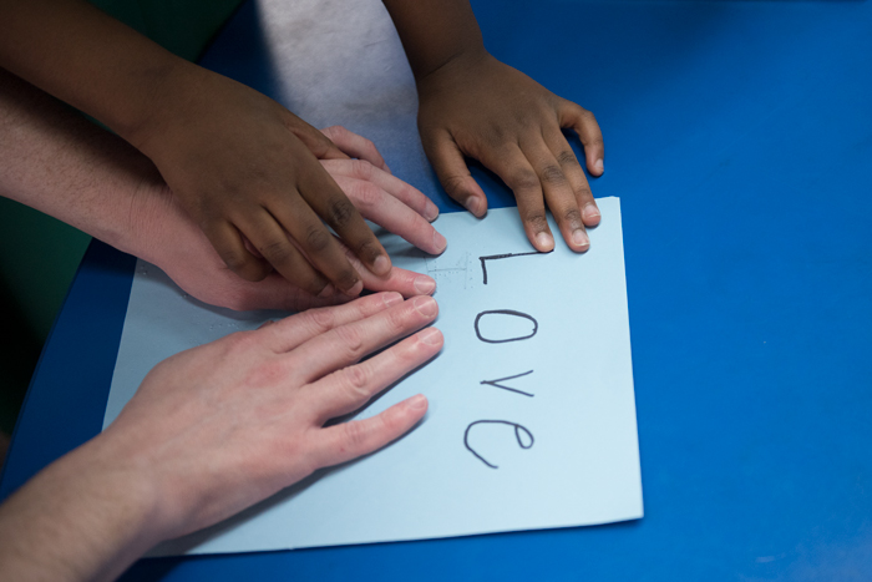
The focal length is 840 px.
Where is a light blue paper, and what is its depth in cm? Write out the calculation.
Position in the image: (434, 453)
Endpoints: (105, 423), (632, 374)
Apparent size = √((632 − 105)² + (423 − 374)²) = 529 px
Actual size ≈ 29.5 cm
Depth = focal length × actual size ÷ apparent size = 840 × 29.5 ÷ 529 = 46.8 cm
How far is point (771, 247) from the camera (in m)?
0.503
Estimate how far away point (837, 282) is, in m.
0.483
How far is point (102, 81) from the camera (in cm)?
49.5
